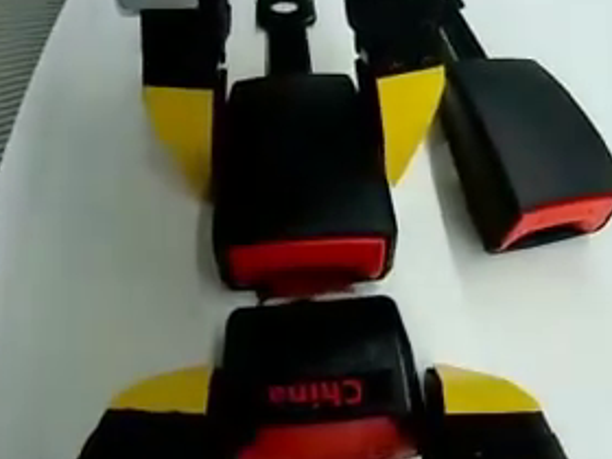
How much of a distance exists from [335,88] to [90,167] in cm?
9.9

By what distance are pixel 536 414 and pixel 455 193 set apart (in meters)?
0.095

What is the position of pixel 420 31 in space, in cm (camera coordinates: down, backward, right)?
(-5.5, -12.0, 3.3)

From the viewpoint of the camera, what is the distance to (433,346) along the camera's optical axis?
0.137 metres

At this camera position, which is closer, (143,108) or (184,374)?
(184,374)

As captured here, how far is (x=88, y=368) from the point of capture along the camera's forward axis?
0.429 feet

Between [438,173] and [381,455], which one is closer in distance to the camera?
[381,455]

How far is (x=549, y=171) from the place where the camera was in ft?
0.427

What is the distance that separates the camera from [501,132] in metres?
0.139

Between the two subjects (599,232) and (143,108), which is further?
(143,108)

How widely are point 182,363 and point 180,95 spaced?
0.079 metres

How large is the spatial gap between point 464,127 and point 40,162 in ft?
0.542

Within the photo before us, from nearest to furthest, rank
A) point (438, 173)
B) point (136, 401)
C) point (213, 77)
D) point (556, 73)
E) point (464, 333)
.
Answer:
point (136, 401), point (213, 77), point (464, 333), point (438, 173), point (556, 73)

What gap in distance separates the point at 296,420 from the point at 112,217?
98 millimetres

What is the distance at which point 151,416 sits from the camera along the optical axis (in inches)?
3.39

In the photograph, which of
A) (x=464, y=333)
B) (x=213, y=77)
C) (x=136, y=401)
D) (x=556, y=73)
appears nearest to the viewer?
(x=136, y=401)

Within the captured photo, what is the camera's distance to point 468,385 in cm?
10.0

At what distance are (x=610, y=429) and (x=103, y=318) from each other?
0.173 metres

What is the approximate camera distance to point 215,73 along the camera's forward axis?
4.64 inches

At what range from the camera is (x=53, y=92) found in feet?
0.610

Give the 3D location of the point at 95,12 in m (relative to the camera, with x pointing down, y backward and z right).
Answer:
(-0.117, -0.215, -0.117)

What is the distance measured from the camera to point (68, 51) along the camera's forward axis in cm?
20.0

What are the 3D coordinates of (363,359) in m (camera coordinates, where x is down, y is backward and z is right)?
(0.034, -0.116, 0.015)
